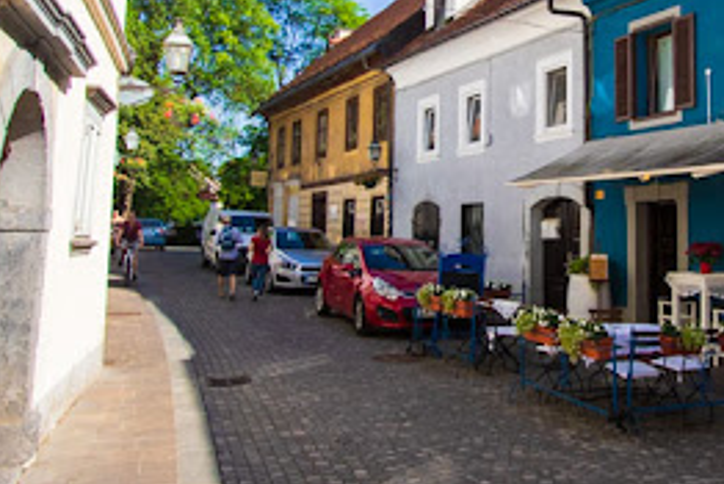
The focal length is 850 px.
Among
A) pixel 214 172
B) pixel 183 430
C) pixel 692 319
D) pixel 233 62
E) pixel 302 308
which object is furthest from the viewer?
pixel 214 172

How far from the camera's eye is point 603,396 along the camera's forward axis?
8.46m

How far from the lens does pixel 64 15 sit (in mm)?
5955

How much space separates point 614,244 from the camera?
12.6 m

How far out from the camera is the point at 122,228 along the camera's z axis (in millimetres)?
23280

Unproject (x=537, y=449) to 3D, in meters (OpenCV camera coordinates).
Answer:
(1.41, 1.62, 6.83)

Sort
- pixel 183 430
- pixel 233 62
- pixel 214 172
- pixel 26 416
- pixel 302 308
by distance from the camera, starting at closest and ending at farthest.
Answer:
pixel 26 416 → pixel 183 430 → pixel 302 308 → pixel 233 62 → pixel 214 172

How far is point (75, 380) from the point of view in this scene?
8828 mm

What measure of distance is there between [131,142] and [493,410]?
13466 mm

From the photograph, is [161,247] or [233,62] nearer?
[233,62]

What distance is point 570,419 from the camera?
7.82 m

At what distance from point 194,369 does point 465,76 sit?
29.9 ft

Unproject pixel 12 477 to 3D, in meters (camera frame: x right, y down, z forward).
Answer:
(-2.13, 1.44, 6.26)

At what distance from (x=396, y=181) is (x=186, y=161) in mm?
15228

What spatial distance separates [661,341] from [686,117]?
4.40 m

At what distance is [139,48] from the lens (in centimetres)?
3128

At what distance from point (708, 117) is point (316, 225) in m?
17.8

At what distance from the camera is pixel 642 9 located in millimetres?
11889

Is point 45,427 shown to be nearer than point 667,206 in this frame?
Yes

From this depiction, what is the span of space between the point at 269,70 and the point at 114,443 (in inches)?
1185

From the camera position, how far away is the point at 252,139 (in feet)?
138

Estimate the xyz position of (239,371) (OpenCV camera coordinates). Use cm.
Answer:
(-131, 144, 1063)

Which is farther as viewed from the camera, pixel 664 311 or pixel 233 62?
pixel 233 62
